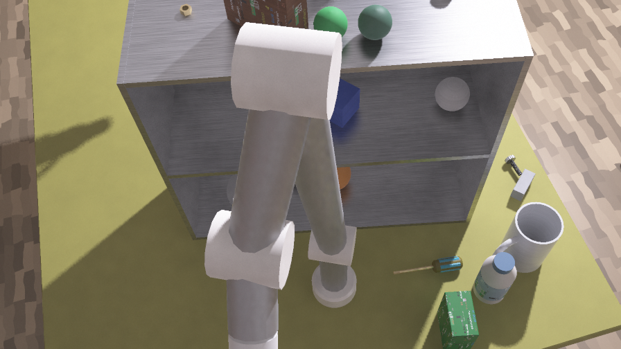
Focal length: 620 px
In three-dimensional space, how far apart are the block seen at [522, 185] and the box seen at [457, 320]? Reply in plain English.
approx 12.1 inches
Which has the lower depth value, the spot at [468, 323] or the block seen at [522, 185]? Reply in plain English.
Pretty sure it's the spot at [468, 323].
Identify whichever of the spot at [385, 192] and the ball seen at [452, 93] lies farther from the camera. Reply in plain English.
Probably the spot at [385, 192].
Could you tell me how far apart the ball seen at [452, 93] and the mug seen at [536, 228] really are? Reply in plain English.
About 11.5 inches.
ok so the box seen at [457, 320] and the spot at [205, 71], which one is further away from the camera in this shot
Reply in plain English.
The box seen at [457, 320] sits farther back.
Find the depth of the mug seen at [536, 228]. Reply in plain English.
Somewhere near 39.7 inches.
